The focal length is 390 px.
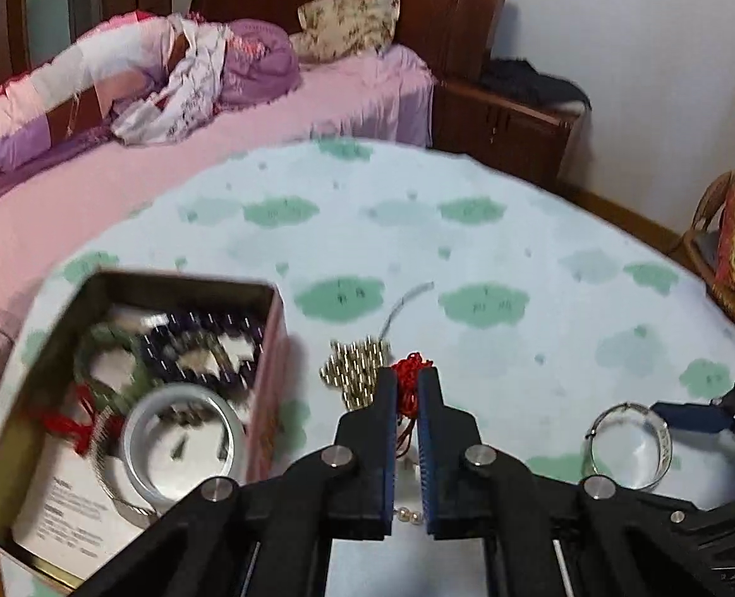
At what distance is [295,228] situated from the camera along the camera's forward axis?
0.337m

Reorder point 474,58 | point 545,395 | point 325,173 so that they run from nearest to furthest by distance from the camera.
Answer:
point 545,395, point 325,173, point 474,58

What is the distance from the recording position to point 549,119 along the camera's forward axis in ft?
3.661

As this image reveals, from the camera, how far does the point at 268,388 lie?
196 mm

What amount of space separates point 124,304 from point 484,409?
0.264 meters

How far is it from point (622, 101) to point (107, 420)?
5.875 feet

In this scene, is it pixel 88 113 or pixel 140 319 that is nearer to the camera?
pixel 140 319

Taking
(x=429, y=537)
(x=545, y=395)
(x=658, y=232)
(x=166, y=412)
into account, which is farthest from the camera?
(x=658, y=232)

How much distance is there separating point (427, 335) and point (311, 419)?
98mm

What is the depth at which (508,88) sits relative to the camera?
1212 mm

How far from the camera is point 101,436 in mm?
175

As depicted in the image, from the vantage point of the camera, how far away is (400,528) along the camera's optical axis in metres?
0.172

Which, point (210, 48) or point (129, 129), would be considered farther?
point (210, 48)

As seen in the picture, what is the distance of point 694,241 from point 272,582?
107.8 cm

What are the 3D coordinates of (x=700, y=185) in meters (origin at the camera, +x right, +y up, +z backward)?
(1.424, 0.474, -1.160)

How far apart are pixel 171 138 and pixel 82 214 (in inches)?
12.83

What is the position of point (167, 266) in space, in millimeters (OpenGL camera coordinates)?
(-170, 25, -298)

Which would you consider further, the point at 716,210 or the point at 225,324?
the point at 716,210

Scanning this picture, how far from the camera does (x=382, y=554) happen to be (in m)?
0.162

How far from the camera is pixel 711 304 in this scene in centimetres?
27.6

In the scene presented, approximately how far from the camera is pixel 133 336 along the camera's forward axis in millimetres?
227

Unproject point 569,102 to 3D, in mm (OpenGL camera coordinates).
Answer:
(725, 714, -1142)

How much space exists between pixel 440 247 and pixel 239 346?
184mm
